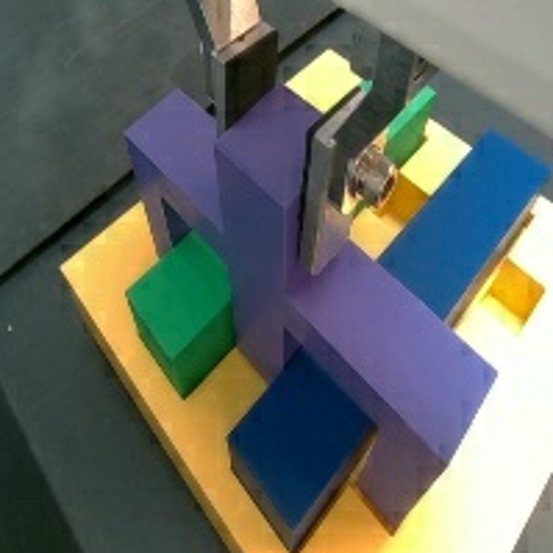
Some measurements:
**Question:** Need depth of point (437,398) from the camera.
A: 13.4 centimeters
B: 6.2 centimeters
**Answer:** A: 13.4 centimeters

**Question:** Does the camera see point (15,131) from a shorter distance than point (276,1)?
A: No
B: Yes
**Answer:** B: Yes

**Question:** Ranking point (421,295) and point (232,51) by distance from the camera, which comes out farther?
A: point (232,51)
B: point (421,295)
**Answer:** B: point (421,295)

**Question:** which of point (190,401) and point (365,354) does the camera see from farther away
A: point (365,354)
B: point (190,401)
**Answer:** B: point (190,401)

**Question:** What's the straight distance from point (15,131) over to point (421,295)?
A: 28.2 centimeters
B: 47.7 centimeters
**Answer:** A: 28.2 centimeters

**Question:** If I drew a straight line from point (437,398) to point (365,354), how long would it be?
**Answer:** 2.3 centimeters

